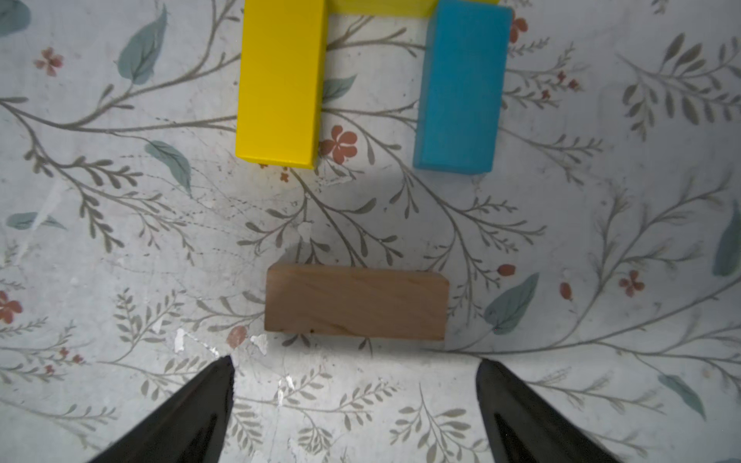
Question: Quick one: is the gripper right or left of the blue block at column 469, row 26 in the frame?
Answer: left

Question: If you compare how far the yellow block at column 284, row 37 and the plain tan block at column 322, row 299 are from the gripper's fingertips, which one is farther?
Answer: yellow block

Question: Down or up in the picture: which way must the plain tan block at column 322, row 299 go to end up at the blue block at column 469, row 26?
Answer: up

